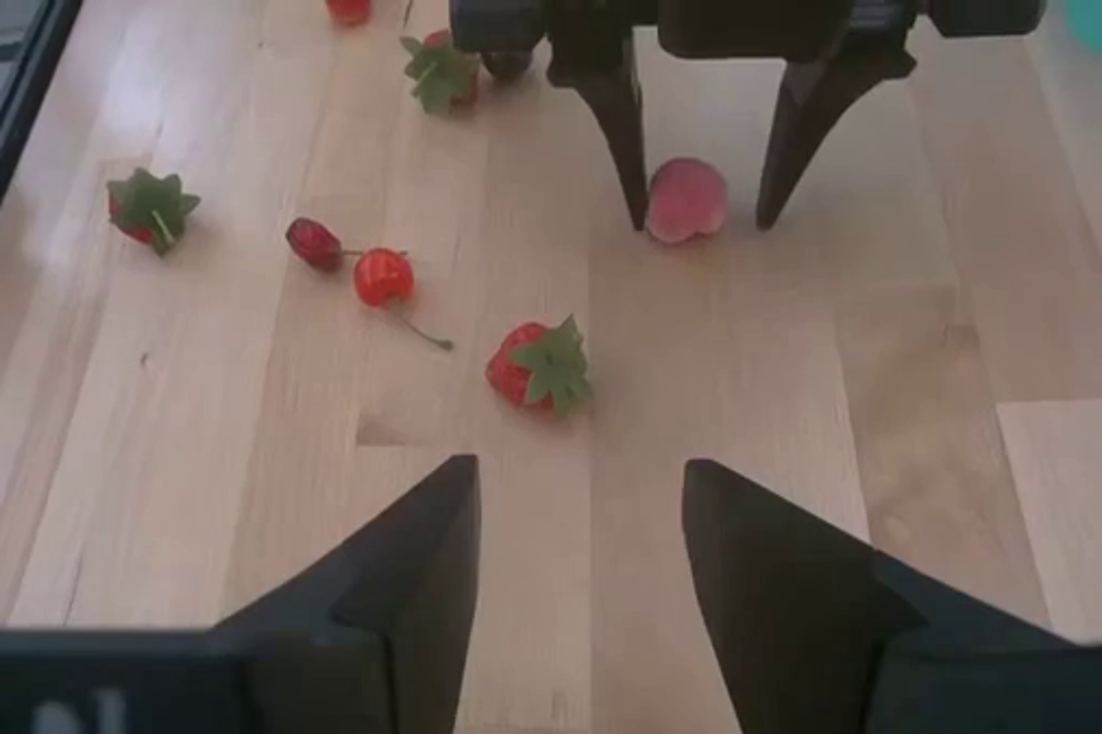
### I need the pale pink fruit at x=689, y=186 at the green-topped strawberry at x=153, y=205. Do I move it left or right in the picture?
left

### Is the width of the pale pink fruit at x=689, y=186 over 5 cm? Write 1 for yes and 0 for no.
0

